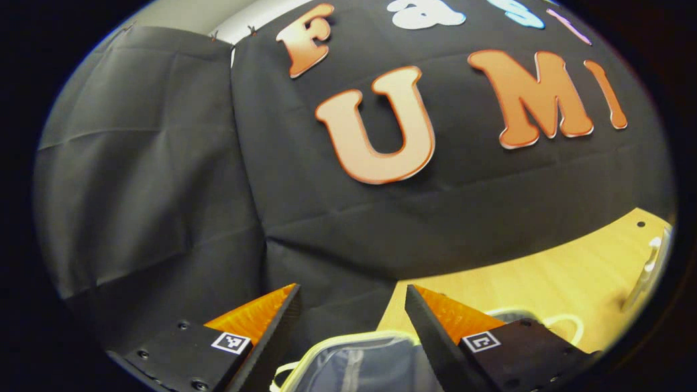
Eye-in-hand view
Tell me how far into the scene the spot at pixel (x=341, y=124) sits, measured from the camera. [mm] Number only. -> 534
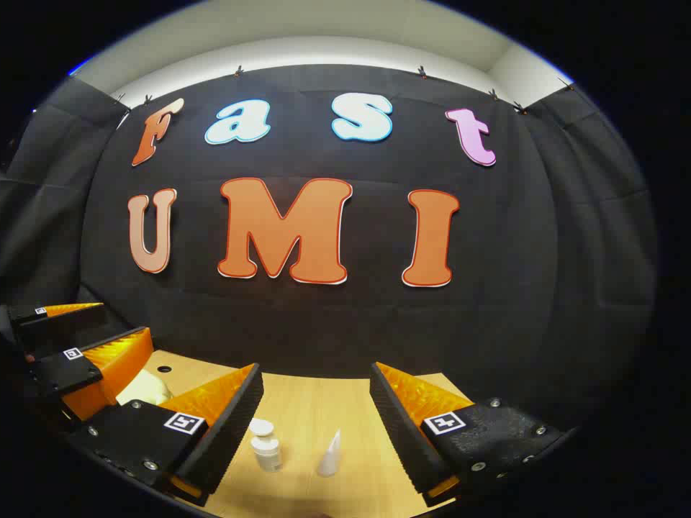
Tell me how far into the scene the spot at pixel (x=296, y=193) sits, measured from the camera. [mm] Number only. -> 589
